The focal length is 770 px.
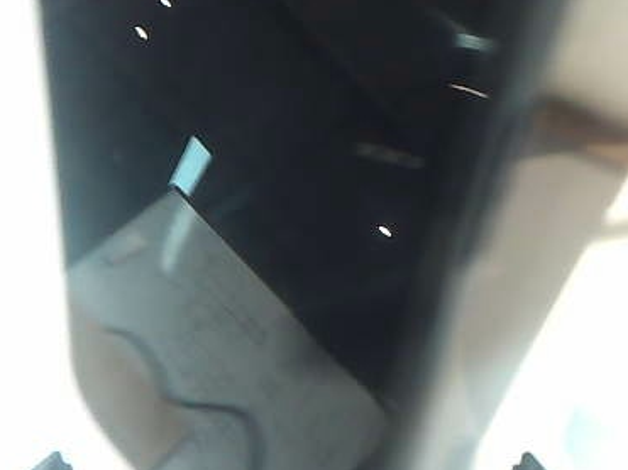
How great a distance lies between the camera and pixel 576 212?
0.122 metres

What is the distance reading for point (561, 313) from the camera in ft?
0.412

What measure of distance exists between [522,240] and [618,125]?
1.01 inches

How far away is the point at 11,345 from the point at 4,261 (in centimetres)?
2.5

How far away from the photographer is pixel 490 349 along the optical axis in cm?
13.5

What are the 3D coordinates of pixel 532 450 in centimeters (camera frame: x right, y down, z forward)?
(3.7, 3.6, 13.1)

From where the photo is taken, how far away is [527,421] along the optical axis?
13.2cm

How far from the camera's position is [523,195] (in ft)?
0.420

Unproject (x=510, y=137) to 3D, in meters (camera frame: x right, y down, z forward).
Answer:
(0.034, -0.017, 0.129)

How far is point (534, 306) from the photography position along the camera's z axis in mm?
129

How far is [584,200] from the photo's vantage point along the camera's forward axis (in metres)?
0.121

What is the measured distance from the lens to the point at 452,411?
0.141 m

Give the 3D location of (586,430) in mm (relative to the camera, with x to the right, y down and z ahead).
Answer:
(44, 32, 125)

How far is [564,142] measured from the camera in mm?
122
